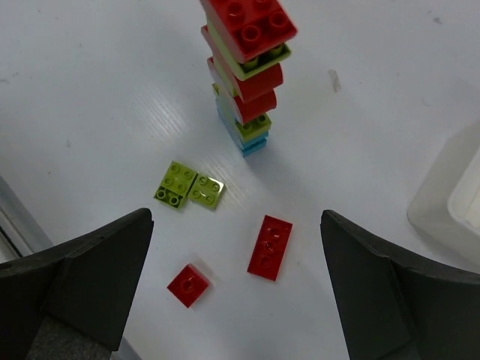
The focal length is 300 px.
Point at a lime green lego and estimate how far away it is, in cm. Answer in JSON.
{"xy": [207, 190], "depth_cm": 32.8}
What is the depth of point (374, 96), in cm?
36.8
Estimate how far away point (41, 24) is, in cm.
37.9
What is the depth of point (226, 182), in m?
0.346
